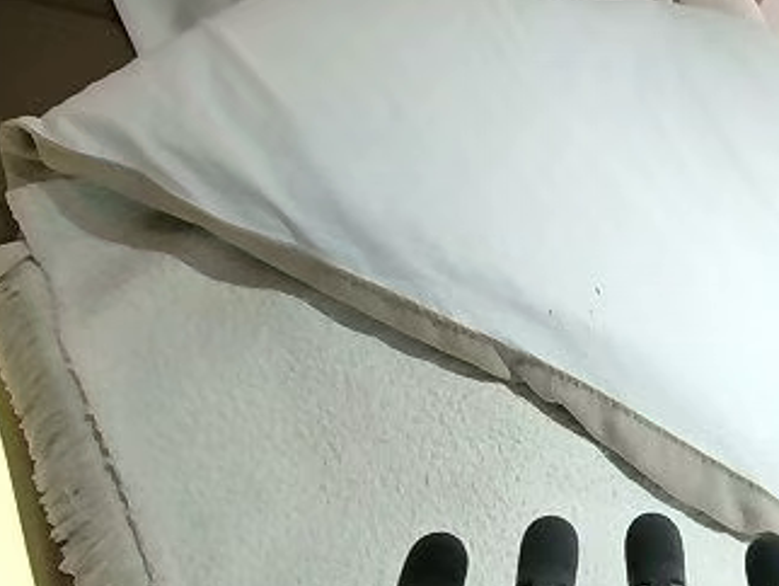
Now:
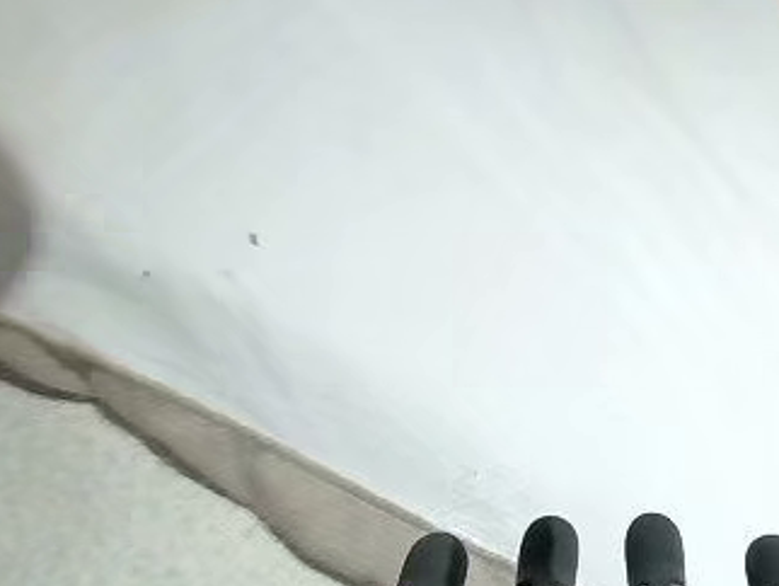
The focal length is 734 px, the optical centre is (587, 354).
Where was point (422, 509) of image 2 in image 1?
[699, 441]
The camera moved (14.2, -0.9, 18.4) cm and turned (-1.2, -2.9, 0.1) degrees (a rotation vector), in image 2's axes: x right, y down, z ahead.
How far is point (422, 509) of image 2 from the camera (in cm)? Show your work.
Same point in image 1: (699, 441)
Lens distortion: small
Without the rotation = (699, 441) rotated by (1.2, 2.9, -0.1) degrees = (737, 426)
Shift in x = 737 - 422 = 315 px
Pixels from centre = 737 - 587 = 150 px
Depth = (focal length × move right - pixels from centre × move ahead) / shift = (734 × 14.2 - 150 × 18.4) / 315 = (10422.8 - 2760) / 315 = 7662.8 / 315 = 24.3 cm
